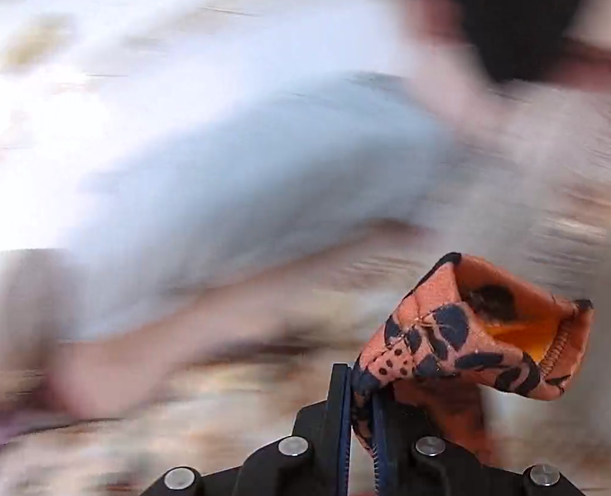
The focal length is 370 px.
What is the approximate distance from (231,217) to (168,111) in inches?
14.78

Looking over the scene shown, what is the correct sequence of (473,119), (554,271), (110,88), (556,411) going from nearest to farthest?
(556,411), (554,271), (473,119), (110,88)

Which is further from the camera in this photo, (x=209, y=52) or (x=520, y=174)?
(x=209, y=52)

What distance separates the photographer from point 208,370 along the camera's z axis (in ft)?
1.674

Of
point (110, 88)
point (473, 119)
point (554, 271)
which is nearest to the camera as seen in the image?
point (554, 271)

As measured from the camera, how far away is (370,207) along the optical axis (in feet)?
1.624

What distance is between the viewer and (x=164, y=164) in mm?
527

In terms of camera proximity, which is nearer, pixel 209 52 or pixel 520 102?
pixel 520 102

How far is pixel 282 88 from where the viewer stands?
709mm

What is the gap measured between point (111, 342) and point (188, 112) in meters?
0.453

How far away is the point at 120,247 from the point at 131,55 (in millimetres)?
431

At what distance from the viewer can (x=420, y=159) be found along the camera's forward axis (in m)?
0.482

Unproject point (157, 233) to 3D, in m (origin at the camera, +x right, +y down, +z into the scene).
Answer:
(-0.186, -0.020, 0.438)

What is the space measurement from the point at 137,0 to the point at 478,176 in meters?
0.713

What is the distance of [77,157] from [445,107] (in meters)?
0.725

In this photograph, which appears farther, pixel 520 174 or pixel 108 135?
pixel 108 135

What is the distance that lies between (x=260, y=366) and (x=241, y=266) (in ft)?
0.476

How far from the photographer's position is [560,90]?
1.422ft

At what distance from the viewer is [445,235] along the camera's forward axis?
1.511 ft

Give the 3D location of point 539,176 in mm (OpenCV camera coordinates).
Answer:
(297, -98, 401)

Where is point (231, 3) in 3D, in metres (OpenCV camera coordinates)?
(-0.163, -0.486, 0.613)

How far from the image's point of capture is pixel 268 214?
463mm

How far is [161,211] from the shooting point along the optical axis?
444 millimetres
